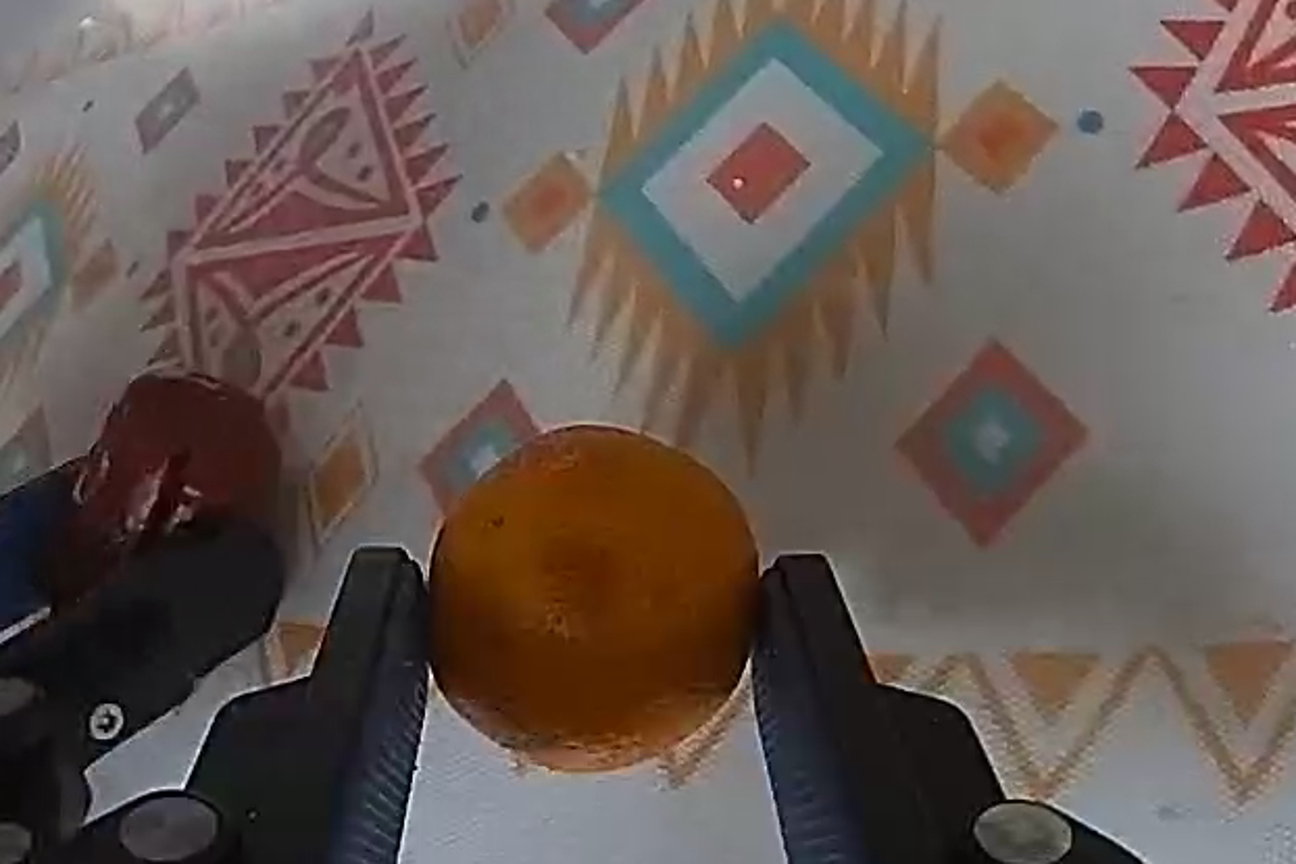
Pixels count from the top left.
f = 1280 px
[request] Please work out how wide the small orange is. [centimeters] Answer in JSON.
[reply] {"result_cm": 3.0}
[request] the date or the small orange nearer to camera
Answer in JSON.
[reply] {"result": "small orange"}
